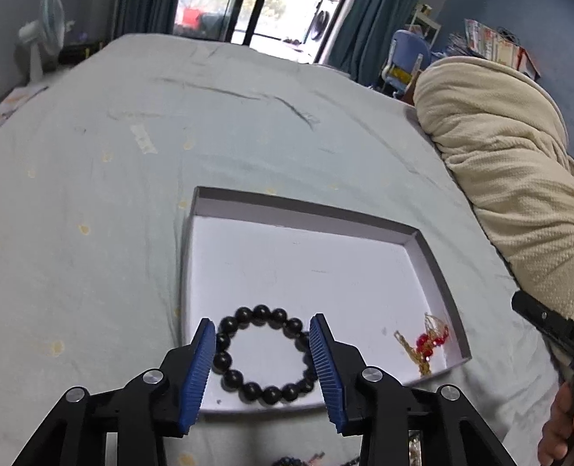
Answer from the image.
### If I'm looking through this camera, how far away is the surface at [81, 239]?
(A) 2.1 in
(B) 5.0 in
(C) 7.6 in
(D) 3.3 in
C

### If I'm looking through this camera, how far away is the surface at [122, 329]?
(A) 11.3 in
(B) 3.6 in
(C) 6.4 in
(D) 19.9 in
C

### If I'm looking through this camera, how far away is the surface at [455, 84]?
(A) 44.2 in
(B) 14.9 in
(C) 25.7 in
C

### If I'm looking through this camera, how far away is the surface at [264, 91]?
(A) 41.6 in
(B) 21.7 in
B

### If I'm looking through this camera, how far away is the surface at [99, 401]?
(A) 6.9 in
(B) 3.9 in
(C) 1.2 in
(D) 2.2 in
D

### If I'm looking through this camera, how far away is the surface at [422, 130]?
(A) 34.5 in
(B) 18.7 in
A

